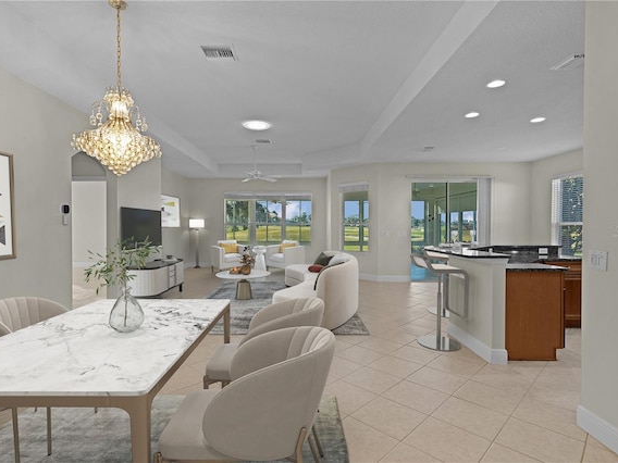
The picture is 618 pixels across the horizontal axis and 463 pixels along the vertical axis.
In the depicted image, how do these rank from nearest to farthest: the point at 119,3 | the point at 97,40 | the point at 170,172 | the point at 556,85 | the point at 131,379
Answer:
the point at 131,379
the point at 119,3
the point at 97,40
the point at 556,85
the point at 170,172

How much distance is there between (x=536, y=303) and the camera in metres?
3.19

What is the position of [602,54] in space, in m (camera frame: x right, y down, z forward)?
(1.70, -1.03, 1.99)

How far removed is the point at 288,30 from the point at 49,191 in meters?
2.81

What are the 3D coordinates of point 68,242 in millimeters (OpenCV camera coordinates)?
(-2662, 125, 3665)

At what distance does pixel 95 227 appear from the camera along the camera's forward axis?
8950mm

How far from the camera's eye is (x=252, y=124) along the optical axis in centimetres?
514

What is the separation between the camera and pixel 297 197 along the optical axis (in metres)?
9.79

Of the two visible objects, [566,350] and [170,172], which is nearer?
[566,350]

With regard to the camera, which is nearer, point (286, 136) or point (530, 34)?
point (530, 34)

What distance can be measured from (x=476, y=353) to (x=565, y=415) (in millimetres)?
1072

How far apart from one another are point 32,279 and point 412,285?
6233mm

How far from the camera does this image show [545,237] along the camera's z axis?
7087 millimetres

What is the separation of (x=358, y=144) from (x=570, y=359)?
4.72m

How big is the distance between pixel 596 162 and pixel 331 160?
18.2 ft

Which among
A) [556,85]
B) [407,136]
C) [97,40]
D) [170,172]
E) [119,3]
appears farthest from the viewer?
[170,172]

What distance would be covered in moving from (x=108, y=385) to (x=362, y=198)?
7244 millimetres

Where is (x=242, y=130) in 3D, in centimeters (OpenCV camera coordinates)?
(-112, -168, 560)

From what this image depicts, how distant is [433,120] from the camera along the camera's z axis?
14.2 ft

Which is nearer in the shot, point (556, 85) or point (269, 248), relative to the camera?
point (556, 85)

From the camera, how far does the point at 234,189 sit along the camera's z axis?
9.69m

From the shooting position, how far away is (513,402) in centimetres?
246

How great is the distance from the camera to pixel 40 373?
1.20 meters
